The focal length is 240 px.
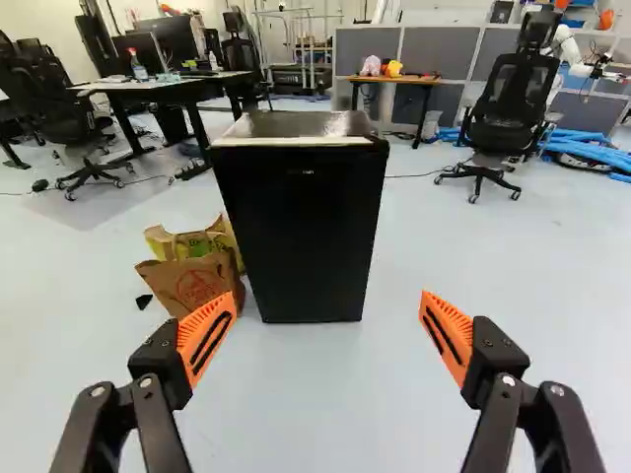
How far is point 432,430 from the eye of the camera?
2.498ft

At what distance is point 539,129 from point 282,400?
2262 millimetres

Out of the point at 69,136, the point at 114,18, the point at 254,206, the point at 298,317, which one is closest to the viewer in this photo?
the point at 254,206

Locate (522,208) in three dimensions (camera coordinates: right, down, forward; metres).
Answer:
(1.504, -0.296, 1.777)

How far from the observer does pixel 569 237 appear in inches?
59.30

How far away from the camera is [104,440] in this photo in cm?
9.2

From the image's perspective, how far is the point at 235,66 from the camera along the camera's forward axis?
8.088ft

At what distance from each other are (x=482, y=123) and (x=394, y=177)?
0.748m

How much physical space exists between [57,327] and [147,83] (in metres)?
1.738

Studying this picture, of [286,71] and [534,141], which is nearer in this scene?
[534,141]

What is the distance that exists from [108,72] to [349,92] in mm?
3762

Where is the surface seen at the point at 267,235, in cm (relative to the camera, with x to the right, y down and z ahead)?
(-18.0, -3.7, 72.9)

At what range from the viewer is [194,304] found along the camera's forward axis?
1.008 metres

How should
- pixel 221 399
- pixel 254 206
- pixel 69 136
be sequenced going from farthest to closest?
pixel 69 136, pixel 221 399, pixel 254 206

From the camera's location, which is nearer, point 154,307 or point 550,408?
point 550,408

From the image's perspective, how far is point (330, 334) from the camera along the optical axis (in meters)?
1.016

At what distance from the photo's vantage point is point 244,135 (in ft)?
2.073

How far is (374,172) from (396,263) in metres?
0.837

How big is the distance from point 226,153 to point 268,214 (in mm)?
190

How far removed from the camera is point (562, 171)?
90.30 inches

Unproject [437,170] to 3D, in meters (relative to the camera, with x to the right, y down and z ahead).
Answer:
(1.096, -0.748, 2.297)

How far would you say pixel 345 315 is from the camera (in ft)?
3.322

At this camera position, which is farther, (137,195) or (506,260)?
(137,195)
